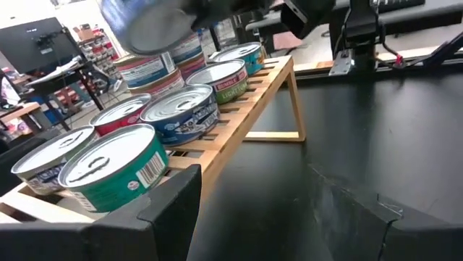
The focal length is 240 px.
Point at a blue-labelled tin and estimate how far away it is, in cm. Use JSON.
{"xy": [182, 114], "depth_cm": 22.8}
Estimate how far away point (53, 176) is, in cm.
23.1
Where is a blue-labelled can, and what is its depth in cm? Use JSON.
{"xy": [142, 69], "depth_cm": 33.0}
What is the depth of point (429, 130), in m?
0.387
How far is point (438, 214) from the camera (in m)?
0.272
